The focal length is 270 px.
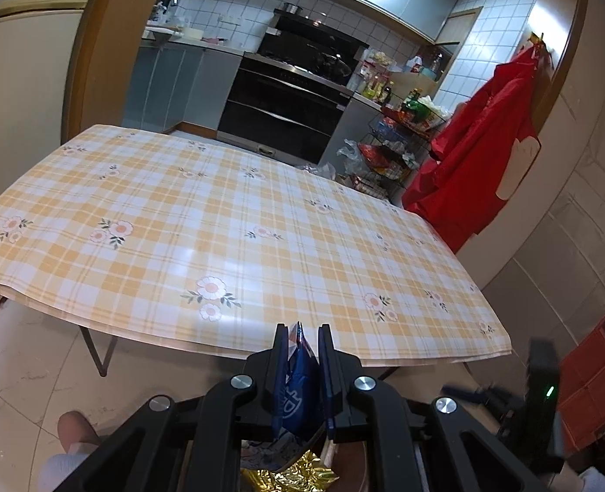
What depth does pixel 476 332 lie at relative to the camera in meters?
0.507

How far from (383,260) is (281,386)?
20.49 inches

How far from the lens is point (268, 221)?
1.627 feet

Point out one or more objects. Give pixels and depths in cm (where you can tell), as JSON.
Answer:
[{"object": "blue wrapper", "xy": [299, 391], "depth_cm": 9.4}, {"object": "red garment", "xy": [477, 155], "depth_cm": 74.5}, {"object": "wire rack", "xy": [386, 147]}, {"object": "gold foil wrapper", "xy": [290, 482]}, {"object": "yellow plaid cloth", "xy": [224, 242], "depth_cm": 40.2}]

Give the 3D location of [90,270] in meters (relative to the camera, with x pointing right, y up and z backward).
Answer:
(-0.265, -0.026, -0.256)

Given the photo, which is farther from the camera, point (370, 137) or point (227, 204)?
point (370, 137)

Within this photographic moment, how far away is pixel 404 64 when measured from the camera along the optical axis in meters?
2.046

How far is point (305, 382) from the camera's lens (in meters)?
0.098

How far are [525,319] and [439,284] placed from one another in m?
0.789

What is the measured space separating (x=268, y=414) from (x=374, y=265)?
49.3 cm

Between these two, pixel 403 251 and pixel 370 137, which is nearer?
pixel 403 251

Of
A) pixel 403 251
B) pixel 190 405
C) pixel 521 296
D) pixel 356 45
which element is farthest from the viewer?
pixel 356 45

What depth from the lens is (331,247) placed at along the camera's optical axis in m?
0.513

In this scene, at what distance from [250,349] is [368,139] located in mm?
1762

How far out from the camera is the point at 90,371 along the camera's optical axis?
50.5 cm

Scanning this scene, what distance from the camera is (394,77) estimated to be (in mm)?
1904

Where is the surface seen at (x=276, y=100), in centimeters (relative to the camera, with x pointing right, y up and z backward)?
(-19.8, 113.5, -187.0)

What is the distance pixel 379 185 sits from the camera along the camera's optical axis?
172.7cm
